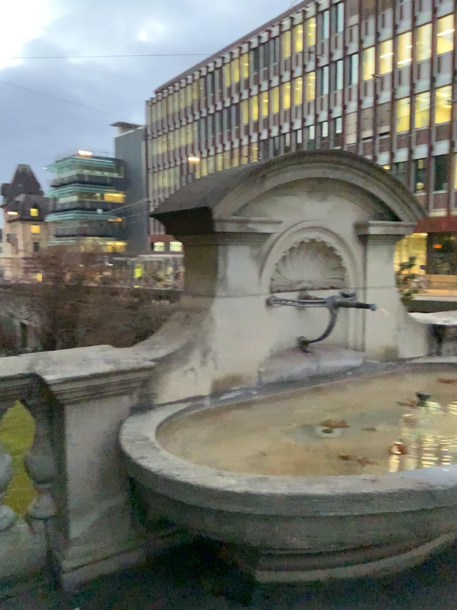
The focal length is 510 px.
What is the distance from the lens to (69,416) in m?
2.41

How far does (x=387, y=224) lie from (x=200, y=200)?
59.7 inches

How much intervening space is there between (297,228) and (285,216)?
12 cm

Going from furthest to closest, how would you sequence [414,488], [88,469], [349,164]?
[349,164] → [88,469] → [414,488]

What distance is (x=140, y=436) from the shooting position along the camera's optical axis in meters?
2.20

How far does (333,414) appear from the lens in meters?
3.54

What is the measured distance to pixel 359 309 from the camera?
11.7 feet

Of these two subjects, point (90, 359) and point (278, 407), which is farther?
point (278, 407)

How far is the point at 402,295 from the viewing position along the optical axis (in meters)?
3.77

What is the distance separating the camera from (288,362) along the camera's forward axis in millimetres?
3260

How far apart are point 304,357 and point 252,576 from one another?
1.36m

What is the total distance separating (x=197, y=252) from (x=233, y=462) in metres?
1.25

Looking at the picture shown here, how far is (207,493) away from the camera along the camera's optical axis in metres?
1.80

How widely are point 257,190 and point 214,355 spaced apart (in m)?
0.98

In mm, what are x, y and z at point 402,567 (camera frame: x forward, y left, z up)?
(2520, -867, -1333)

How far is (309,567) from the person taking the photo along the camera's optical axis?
96.0 inches

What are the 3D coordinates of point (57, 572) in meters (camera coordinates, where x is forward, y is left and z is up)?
(2.43, 0.81, -1.31)

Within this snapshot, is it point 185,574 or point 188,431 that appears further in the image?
point 188,431

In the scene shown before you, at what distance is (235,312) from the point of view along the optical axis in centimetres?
298

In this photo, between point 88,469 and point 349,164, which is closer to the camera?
point 88,469

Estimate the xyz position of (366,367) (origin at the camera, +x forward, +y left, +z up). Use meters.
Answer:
(3.63, -0.99, -0.49)

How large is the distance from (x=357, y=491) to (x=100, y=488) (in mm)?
1341

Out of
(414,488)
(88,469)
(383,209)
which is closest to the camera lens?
(414,488)
